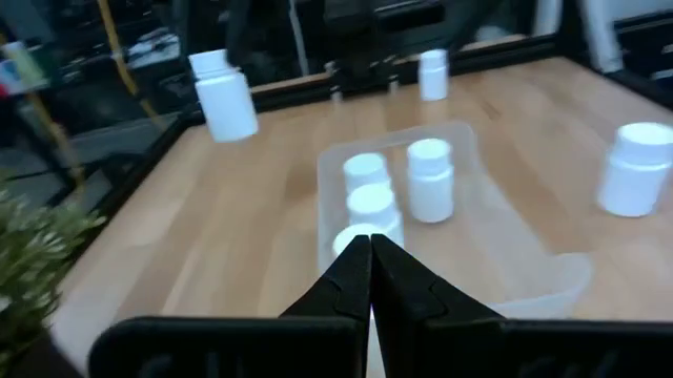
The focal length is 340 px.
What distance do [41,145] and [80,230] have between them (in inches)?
127.82

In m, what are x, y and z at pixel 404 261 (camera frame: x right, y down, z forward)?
(0.016, 0.017, 0.083)

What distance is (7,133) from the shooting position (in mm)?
2642

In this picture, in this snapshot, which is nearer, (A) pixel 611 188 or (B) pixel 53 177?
(A) pixel 611 188

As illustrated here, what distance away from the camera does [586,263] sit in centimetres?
26.2

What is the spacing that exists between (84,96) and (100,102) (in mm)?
135

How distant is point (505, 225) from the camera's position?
1.016ft

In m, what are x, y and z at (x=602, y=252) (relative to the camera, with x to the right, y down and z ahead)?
(0.208, 0.048, 0.267)

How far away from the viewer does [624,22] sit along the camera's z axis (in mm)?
595

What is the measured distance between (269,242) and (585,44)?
61.2cm

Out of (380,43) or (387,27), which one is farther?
(387,27)

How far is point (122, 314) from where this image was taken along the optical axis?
0.313 m

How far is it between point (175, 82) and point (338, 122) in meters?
2.730

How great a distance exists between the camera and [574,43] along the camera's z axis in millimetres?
581

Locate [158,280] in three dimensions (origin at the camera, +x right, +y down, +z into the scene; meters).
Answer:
(-0.182, 0.089, 0.340)

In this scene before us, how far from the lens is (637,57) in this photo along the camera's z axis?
0.589 meters

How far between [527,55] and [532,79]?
92 millimetres

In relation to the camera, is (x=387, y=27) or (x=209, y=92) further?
(x=387, y=27)

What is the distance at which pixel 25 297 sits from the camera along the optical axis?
16.8 centimetres

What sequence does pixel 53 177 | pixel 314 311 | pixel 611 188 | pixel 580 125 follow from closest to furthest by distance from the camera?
pixel 314 311
pixel 611 188
pixel 580 125
pixel 53 177

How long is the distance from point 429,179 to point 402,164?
4.83 inches

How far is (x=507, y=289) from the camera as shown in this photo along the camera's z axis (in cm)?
25.8

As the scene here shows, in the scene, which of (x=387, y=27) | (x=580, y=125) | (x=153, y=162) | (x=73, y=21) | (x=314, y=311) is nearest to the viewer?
(x=314, y=311)
